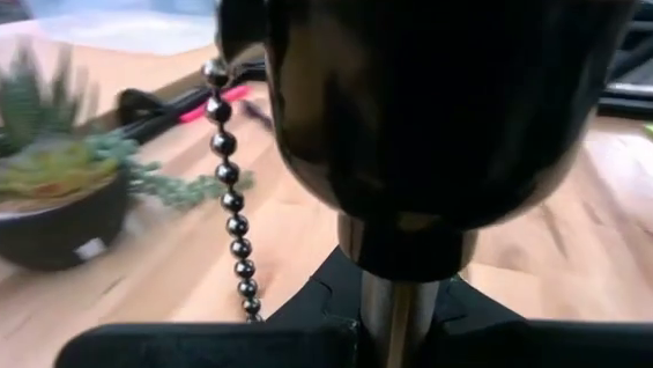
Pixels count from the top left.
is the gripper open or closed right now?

It looks closed around the metal stem.

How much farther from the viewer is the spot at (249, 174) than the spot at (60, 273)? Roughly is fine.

About 122 mm further away.

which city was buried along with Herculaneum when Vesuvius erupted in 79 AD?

Pompeii

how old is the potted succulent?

I can't tell the plant's age from a photo.

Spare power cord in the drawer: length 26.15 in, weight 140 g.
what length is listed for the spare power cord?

26.15 in

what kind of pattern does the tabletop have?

light wood grain

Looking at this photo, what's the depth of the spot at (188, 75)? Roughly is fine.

About 632 mm from the camera.

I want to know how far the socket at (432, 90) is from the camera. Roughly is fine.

47 mm or so.

